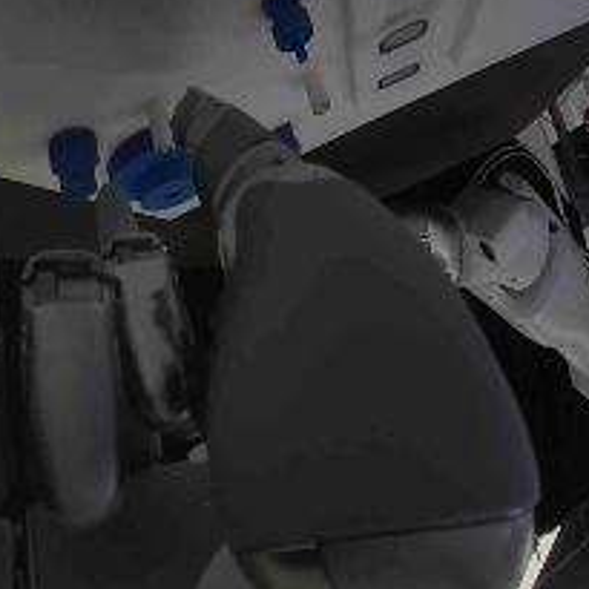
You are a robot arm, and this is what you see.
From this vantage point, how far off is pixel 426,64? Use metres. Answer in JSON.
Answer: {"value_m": 0.199}
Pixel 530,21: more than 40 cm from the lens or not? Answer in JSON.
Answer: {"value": false}
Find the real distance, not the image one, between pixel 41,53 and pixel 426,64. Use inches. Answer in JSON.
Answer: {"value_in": 7.6}
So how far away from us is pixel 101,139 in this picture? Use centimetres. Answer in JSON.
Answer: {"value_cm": 15.7}
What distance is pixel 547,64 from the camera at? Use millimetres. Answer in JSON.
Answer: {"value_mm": 314}
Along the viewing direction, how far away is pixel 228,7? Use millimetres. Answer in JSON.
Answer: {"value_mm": 117}
